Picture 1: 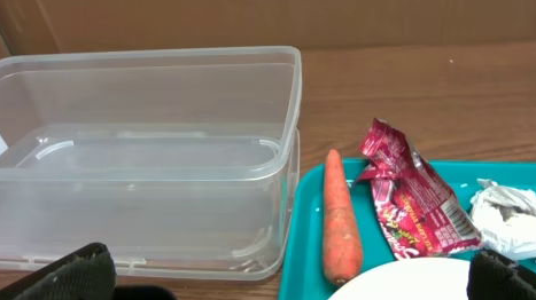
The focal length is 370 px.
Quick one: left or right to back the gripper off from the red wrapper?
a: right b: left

b

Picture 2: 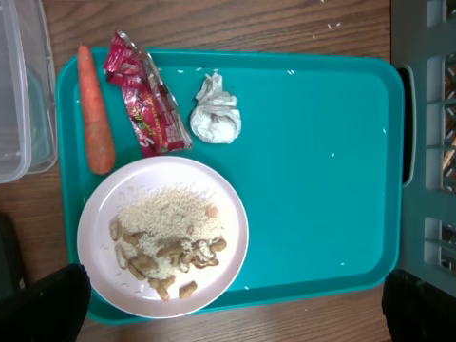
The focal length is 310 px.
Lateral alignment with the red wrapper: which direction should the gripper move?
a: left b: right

a

